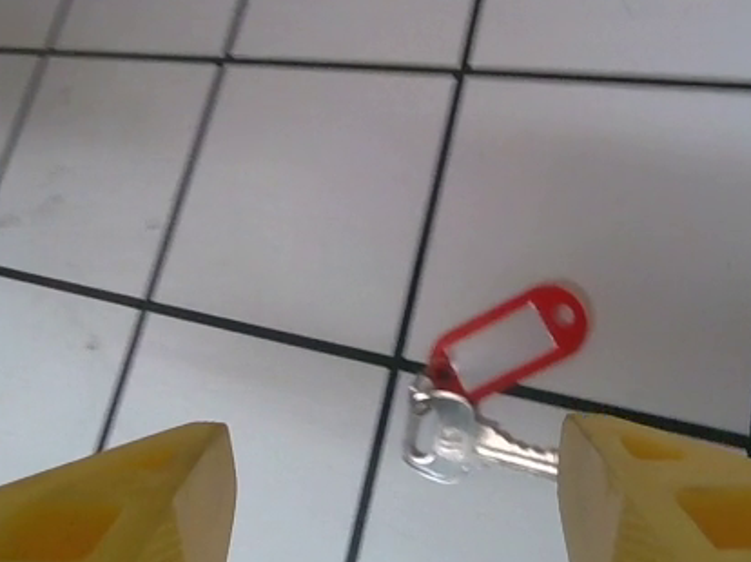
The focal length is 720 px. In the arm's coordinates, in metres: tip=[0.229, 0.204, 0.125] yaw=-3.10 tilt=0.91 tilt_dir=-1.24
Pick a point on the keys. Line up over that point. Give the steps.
Keys: at (508, 345)
Going straight down, the gripper lands at: (547, 474)
Error right in the picture ≈ -0.007 m
Error up in the picture ≈ 0.036 m
Picture right, in the arm's axes = (cos(yaw), sin(yaw)) = (cos(-3.10), sin(-3.10)) = (-0.999, -0.042)
Picture up, in the arm's axes = (-sin(yaw), cos(yaw)) = (0.042, -0.999)
Move = error right × picture right + error up × picture up = -0.007 × (-0.999, -0.042) + 0.036 × (0.042, -0.999) = (0.009, -0.036) m
Goal = tip + move = (0.229, 0.204) + (0.009, -0.036) = (0.238, 0.168) m
Distance to move = √(0.009² + (-0.036)²) = 0.037 m
Already lined up (within 0.02 m)? 0.037 ≥ 0.02, so no
